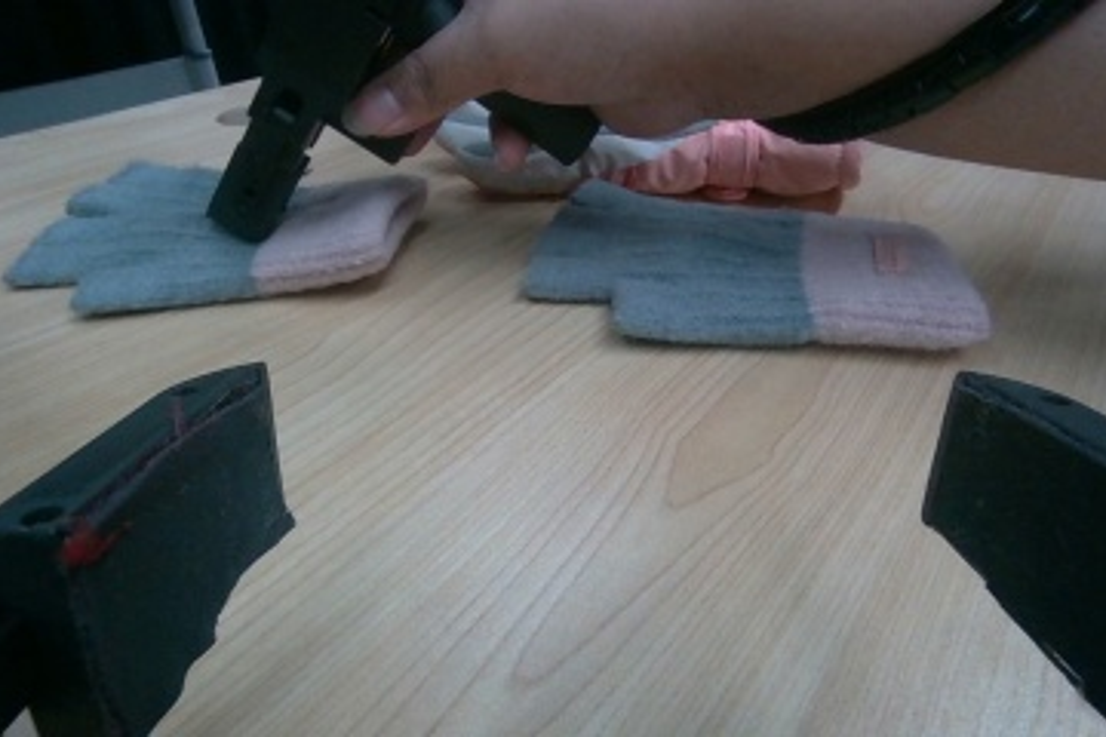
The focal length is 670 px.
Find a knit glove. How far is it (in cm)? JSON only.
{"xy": [714, 274], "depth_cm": 23.6}
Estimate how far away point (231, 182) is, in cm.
25.1
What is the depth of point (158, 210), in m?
0.290
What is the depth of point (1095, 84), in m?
0.189
